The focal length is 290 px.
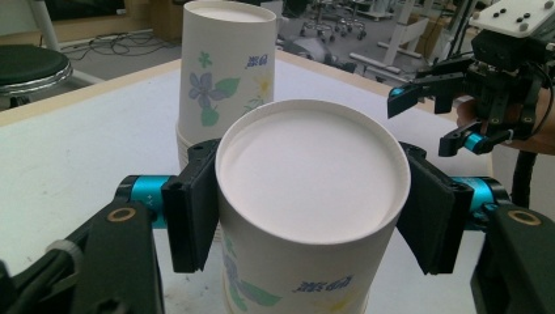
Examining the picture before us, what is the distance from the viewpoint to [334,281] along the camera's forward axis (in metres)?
0.078

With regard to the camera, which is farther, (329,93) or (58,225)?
(329,93)

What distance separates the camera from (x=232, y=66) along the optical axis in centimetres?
15.6

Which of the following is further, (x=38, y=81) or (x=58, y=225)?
(x=38, y=81)

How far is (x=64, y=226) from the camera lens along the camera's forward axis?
23.2 centimetres

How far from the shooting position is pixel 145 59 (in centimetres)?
209.4

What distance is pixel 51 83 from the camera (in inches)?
35.20

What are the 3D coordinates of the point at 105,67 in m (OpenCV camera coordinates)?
(-1.164, -0.603, 1.905)

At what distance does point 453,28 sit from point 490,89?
1.608 meters

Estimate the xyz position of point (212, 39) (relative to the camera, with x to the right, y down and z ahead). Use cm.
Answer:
(-3.4, -6.2, 15.0)

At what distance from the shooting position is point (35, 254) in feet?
0.692

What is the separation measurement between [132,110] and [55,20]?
242.0 cm

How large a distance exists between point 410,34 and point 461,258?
281.7 centimetres

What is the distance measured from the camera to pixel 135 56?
209.9cm

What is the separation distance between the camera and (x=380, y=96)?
1.746 ft

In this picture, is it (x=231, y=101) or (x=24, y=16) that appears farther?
(x=24, y=16)

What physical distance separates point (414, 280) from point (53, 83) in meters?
1.116

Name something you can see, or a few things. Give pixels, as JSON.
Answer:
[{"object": "upside-down paper cup", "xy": [312, 211]}]
